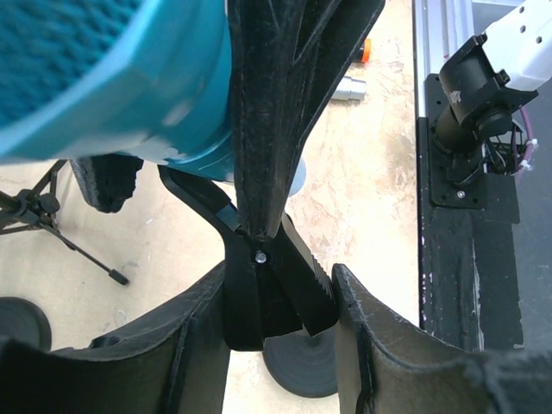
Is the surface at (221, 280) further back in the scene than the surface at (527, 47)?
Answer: No
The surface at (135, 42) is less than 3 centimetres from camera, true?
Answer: No
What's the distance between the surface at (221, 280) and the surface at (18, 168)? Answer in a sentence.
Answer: My estimate is 48.0 centimetres.
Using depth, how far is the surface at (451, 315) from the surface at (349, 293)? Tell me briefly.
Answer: approx 36.0 centimetres
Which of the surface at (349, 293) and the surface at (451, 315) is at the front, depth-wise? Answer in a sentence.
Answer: The nearer one is the surface at (349, 293).
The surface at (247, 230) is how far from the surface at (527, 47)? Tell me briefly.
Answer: Roughly 34.3 centimetres in a straight line.
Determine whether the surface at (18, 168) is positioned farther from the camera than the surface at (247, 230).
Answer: Yes
